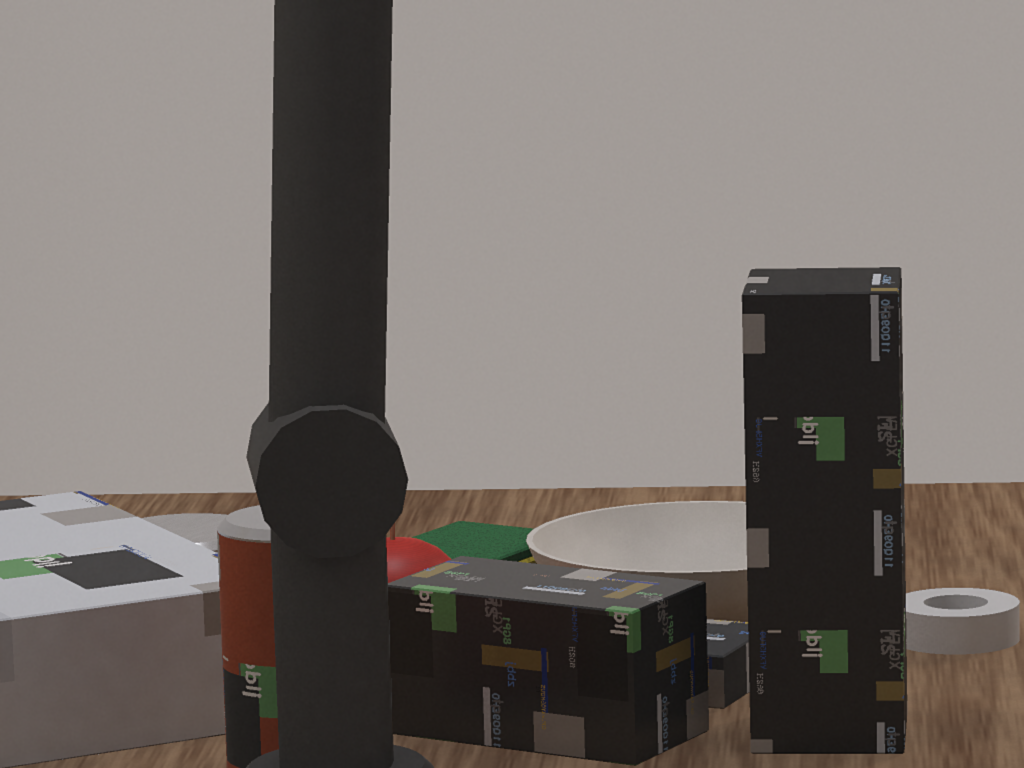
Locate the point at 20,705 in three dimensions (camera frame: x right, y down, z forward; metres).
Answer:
(-0.222, 0.145, 2.001)

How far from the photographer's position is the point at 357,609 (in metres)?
1.828

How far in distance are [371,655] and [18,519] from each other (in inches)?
16.45

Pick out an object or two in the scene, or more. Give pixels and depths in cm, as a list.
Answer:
- box (825, 510): 196.7 cm

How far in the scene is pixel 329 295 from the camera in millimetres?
1802

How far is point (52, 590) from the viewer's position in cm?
204.6

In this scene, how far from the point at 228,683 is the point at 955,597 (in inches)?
17.23

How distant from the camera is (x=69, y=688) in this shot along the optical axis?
6.598 ft

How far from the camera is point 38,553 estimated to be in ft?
6.974

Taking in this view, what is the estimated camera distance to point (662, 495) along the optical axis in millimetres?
2559

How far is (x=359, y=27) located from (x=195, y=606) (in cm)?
35.9

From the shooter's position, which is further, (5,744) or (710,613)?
(710,613)

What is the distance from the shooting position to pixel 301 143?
70.63 inches

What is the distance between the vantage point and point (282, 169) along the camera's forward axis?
180.3cm

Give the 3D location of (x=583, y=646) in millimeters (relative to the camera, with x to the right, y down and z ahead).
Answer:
(32, 117, 1979)

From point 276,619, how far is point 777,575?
9.98 inches

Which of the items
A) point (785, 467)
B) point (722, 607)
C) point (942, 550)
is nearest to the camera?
point (785, 467)

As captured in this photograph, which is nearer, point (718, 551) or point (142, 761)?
point (142, 761)
